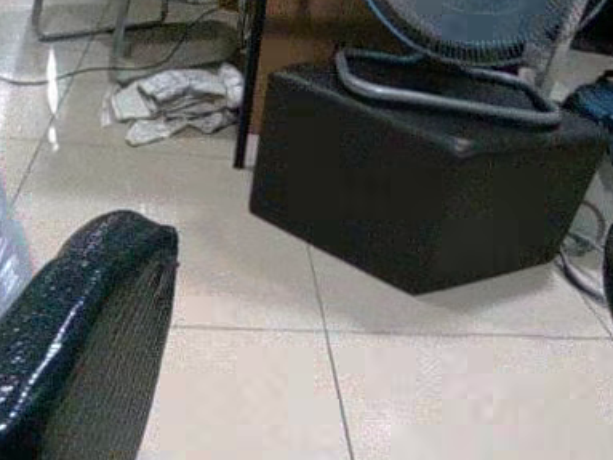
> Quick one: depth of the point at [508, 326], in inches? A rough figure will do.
43
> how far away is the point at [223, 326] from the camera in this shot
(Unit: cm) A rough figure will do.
100
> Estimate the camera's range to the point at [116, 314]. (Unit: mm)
77
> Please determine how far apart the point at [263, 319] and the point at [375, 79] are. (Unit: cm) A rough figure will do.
43
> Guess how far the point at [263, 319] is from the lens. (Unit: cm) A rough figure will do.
103
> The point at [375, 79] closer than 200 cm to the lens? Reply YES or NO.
YES
